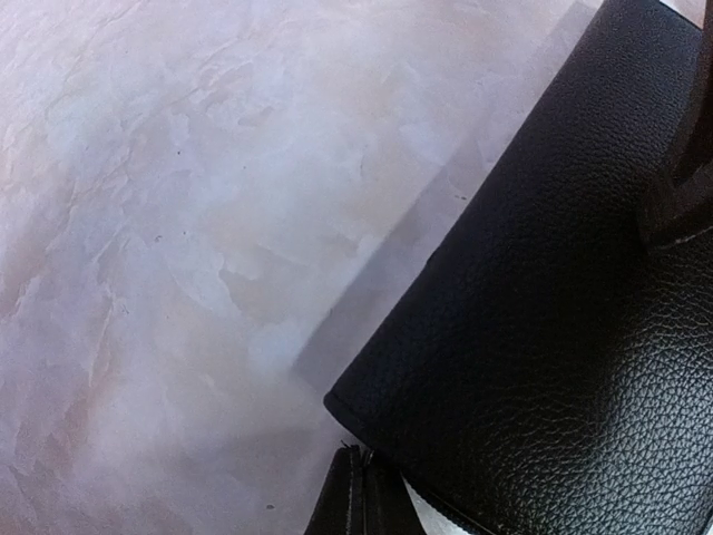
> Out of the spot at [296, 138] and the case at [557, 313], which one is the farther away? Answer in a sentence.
For the spot at [296, 138] versus the case at [557, 313], the deeper object is the spot at [296, 138].
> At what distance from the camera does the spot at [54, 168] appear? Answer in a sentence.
In camera coordinates, the spot at [54, 168] has a depth of 114 mm.
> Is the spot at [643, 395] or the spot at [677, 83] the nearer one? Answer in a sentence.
Between the spot at [677, 83] and the spot at [643, 395], the nearer to the camera turns out to be the spot at [643, 395].
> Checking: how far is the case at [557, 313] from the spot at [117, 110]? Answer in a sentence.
The distance separating the case at [557, 313] and the spot at [117, 110] is roughly 156 mm.
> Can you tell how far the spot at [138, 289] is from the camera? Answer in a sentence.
Seen from the camera, the spot at [138, 289] lies at a depth of 106 mm.
